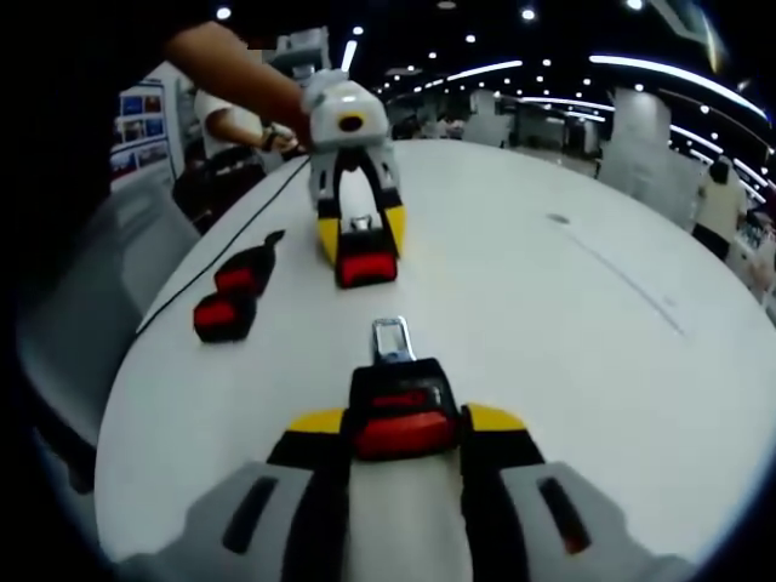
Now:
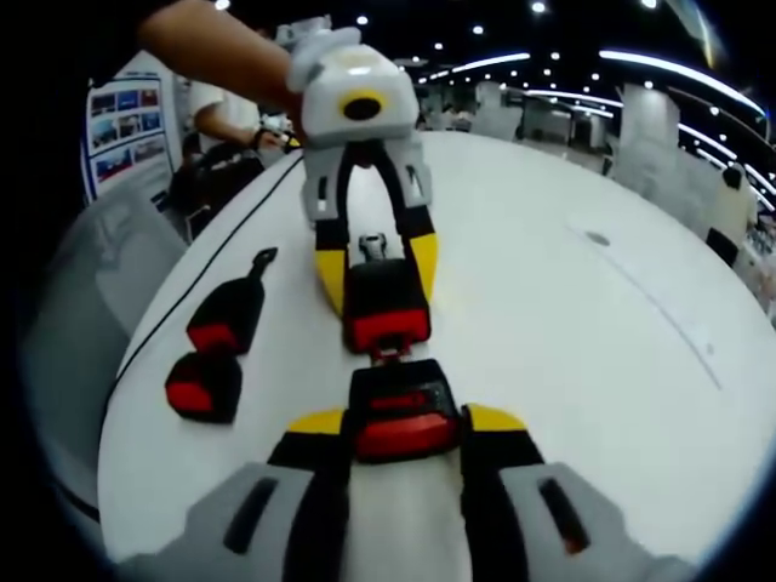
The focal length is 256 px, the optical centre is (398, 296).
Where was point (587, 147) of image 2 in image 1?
[581, 152]
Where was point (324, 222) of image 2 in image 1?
[324, 201]
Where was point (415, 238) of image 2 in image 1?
[388, 209]
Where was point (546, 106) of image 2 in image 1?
[540, 112]
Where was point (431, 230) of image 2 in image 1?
[399, 204]
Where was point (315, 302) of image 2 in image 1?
[316, 262]
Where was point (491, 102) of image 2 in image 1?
[485, 110]
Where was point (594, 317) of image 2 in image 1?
[541, 268]
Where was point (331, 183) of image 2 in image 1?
[329, 174]
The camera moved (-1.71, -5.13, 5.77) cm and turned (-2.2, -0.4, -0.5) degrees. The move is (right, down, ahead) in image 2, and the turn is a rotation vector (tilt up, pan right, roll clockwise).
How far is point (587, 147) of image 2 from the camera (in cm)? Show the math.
Match in image 1: (581, 152)
Lens distortion: too large to triangulate
Depth by eye ≈ 362.1 cm
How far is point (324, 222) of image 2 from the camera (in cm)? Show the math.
Match in image 1: (324, 201)
Lens distortion: too large to triangulate
Depth by eye ≈ 16.4 cm
